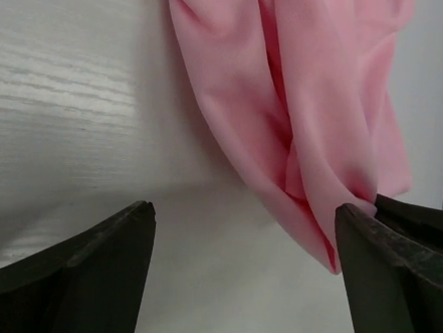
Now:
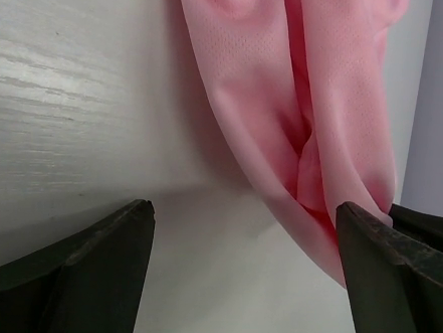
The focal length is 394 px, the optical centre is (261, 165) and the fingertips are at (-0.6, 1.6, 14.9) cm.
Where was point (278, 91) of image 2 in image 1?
[261, 96]
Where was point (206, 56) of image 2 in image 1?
[193, 70]
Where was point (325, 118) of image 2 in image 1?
[299, 119]
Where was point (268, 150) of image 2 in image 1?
[256, 148]
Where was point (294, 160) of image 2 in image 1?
[283, 156]
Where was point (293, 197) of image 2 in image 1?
[282, 190]
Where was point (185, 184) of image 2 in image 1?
[190, 181]
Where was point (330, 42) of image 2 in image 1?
[297, 56]
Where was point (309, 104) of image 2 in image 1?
[287, 106]
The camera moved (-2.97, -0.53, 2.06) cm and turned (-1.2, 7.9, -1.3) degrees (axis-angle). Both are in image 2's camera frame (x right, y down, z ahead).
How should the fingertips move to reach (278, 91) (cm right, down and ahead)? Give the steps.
Match in image 1: (261, 96)
Lens distortion: small
Corrected for the turn = (261, 96) rotated by (1.2, -7.9, 1.3) degrees = (208, 86)
Shift in x = 208 - 278 = -70 px
Pixels from centre = 208 - 261 = -53 px
Depth = (focal length * move right - pixels from centre * move ahead) / shift = (394 * (-2.97) - (-53) * 2.06) / (-70) = (-1170.18 - (-109.18)) / (-70) = -1061 / (-70) = 15.2 cm
Right of the camera = (x - centre x) * depth / focal length = (278 - 261) * 15.2 / 394 = 0.7 cm
Down from the camera = (y - centre y) * depth / focal length = (91 - 165) * 15.2 / 394 = -2.9 cm
Offset = (right, down, depth) - fingertips = (0.7, -2.9, 15.2) - (-0.6, 1.6, 14.9) = (1.3, -4.5, 0.3) cm
If I closed now, would that point be between the fingertips? no
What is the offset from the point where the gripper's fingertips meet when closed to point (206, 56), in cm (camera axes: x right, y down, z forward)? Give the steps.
Match in image 1: (193, 70)
Lens distortion: small
Corrected for the turn = (193, 70) rotated by (1.2, -7.9, 1.3) degrees = (137, 56)
Shift in x = 137 - 206 = -69 px
Pixels from centre = 137 - 261 = -124 px
Depth = (focal length * move right - pixels from centre * move ahead) / shift = (394 * (-2.97) - (-124) * 2.06) / (-69) = (-1170.18 - (-255.44)) / (-69) = -914.74 / (-69) = 13.3 cm
Right of the camera = (x - centre x) * depth / focal length = (206 - 261) * 13.3 / 394 = -1.9 cm
Down from the camera = (y - centre y) * depth / focal length = (56 - 165) * 13.3 / 394 = -3.7 cm
Offset = (right, down, depth) - fingertips = (-1.9, -3.7, 13.3) - (-0.6, 1.6, 14.9) = (-1.3, -5.3, -1.6) cm
If I closed now, would that point be between the fingertips? no
